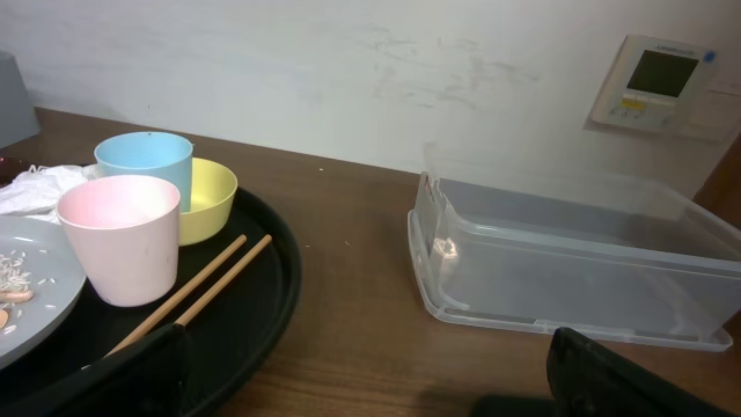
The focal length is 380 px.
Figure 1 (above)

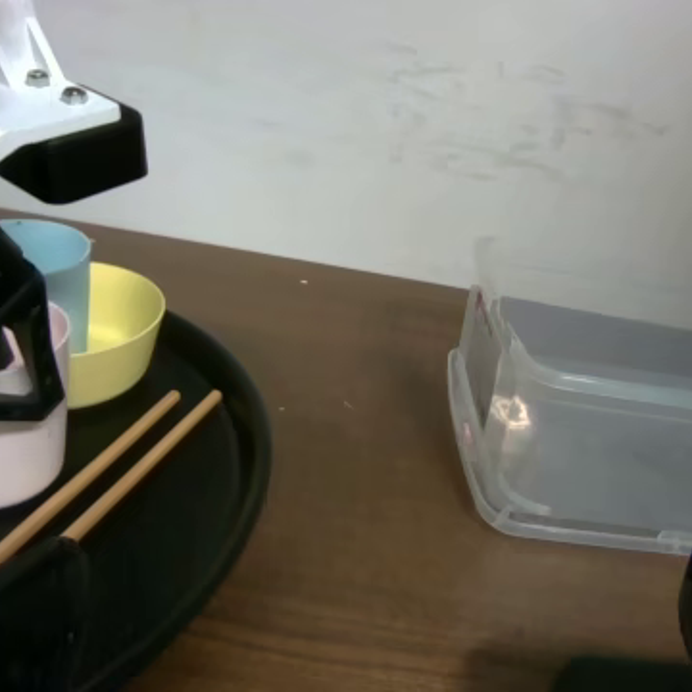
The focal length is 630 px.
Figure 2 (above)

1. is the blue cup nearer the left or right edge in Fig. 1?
left
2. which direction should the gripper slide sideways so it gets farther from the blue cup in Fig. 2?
right
